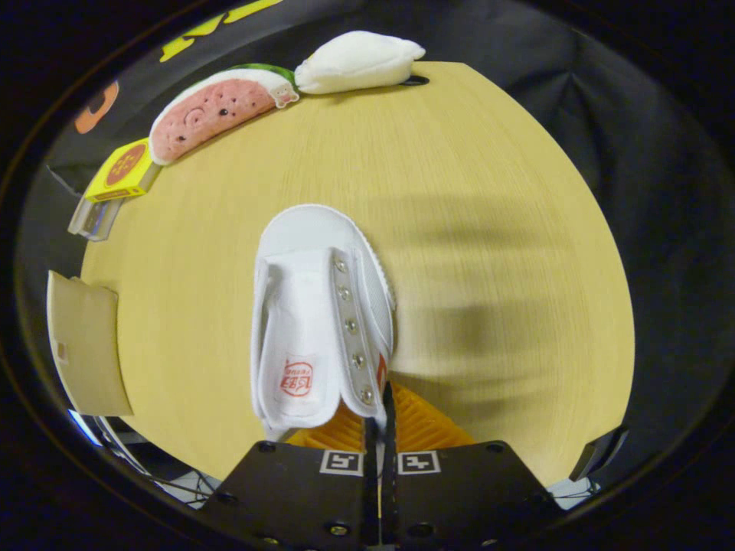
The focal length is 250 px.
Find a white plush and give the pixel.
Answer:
[357, 61]

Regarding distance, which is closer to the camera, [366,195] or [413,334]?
[413,334]

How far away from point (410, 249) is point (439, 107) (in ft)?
0.809

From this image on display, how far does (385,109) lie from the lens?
24.9cm

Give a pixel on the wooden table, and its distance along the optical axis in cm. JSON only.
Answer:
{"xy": [488, 191], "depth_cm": 18.7}

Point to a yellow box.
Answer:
[120, 171]

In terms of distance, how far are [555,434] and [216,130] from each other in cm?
60.6

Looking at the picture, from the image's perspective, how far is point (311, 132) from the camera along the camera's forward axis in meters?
0.254

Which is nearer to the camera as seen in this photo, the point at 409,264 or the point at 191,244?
the point at 409,264

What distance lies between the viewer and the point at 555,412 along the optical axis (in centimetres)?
11.6

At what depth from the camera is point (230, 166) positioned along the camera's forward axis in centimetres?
26.2

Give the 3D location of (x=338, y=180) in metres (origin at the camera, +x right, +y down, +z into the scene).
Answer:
(-0.029, -0.103, 0.217)

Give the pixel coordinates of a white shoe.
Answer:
[319, 321]

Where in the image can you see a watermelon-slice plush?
(212,115)

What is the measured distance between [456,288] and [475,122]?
0.795 ft

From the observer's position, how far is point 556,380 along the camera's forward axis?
0.413ft

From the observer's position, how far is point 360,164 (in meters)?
0.220

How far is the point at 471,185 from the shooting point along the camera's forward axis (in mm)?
192

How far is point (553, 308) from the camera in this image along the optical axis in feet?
0.476

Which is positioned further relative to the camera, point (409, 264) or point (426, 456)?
point (409, 264)

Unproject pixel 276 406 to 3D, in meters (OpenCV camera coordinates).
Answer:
(-0.045, 0.070, 0.095)

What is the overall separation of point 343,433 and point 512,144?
32.7cm
